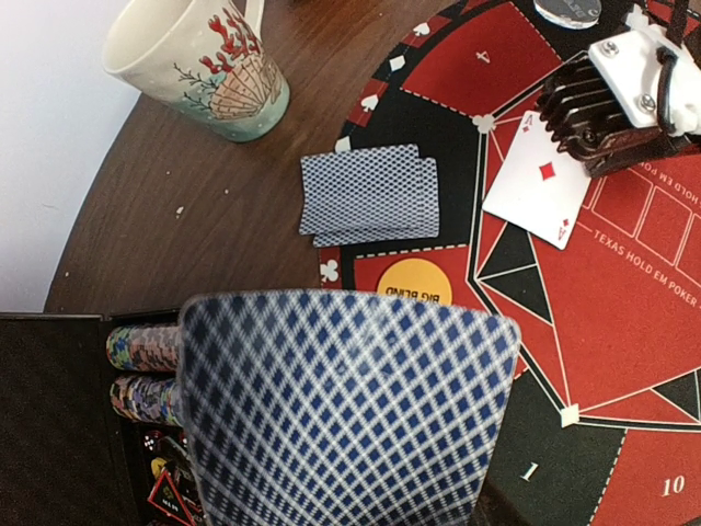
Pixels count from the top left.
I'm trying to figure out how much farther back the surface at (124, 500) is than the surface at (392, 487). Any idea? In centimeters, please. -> 19.3 centimetres
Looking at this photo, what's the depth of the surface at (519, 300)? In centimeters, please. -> 21.8 centimetres
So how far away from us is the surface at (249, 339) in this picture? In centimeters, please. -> 5.2 centimetres
